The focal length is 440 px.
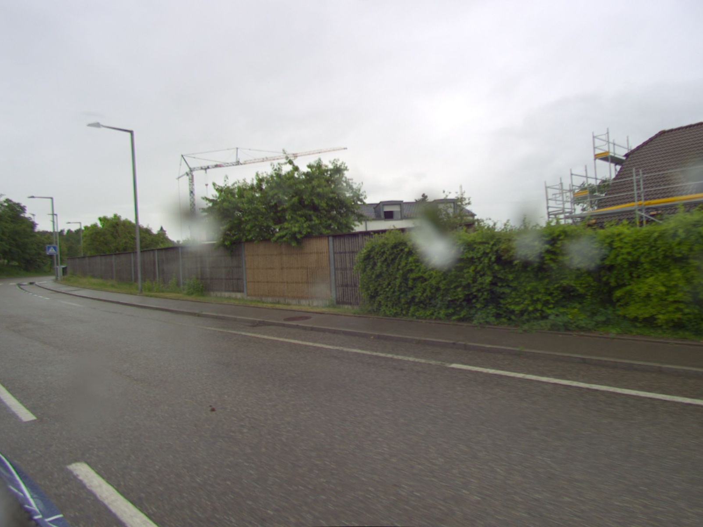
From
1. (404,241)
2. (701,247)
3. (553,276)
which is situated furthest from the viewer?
(404,241)

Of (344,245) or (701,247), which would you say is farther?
(344,245)

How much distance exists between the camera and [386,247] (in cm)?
1149

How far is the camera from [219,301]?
61.1 feet

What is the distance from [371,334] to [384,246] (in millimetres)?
2358

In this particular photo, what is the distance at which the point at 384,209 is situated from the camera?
123ft

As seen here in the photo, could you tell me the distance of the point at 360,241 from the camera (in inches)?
582

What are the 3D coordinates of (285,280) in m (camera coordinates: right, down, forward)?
(-2.56, 0.66, 17.13)

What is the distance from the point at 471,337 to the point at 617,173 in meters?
18.1

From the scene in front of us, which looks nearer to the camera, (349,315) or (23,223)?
(349,315)

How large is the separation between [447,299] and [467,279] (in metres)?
0.73

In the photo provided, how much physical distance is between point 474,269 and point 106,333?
9.18 metres

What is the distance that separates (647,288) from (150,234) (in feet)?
140

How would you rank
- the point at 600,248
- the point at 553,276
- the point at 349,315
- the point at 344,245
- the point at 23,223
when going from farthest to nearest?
the point at 23,223 → the point at 344,245 → the point at 349,315 → the point at 553,276 → the point at 600,248

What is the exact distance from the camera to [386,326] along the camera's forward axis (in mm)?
10972

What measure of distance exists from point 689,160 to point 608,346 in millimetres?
14883

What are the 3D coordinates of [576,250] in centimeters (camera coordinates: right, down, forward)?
(447, -25, 855)

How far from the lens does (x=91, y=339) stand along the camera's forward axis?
1020 centimetres

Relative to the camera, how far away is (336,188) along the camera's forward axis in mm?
19932

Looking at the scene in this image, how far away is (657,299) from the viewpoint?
7841 millimetres

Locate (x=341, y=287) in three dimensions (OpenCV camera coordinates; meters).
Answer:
(-0.34, 0.82, 15.38)

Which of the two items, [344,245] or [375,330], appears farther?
[344,245]

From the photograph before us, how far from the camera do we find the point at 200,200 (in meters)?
18.9
